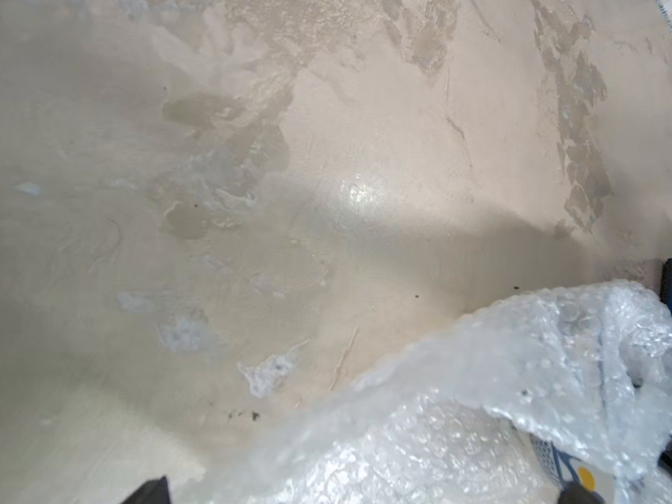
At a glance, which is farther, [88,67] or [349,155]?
[349,155]

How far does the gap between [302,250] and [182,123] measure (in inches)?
2.43

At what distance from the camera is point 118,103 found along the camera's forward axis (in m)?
0.136

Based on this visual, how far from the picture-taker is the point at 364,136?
0.186 metres

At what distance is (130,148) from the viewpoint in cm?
13.7

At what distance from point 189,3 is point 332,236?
9.6 cm

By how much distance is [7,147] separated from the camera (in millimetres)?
122

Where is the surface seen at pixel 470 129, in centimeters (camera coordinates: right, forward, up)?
(7.9, 22.7, 6.7)

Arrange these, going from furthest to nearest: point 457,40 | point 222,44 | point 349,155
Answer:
point 457,40 → point 349,155 → point 222,44

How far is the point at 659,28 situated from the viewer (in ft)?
1.309

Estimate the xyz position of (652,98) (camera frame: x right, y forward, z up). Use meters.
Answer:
(0.330, 0.386, 0.150)

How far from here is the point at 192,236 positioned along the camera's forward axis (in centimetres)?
14.7

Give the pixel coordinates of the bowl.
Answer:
(577, 468)

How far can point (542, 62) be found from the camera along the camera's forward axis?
271 millimetres

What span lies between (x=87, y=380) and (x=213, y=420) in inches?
1.67

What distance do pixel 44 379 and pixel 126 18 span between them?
0.353 ft

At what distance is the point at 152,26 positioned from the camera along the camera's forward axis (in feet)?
0.462

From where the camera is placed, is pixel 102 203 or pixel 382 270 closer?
pixel 102 203
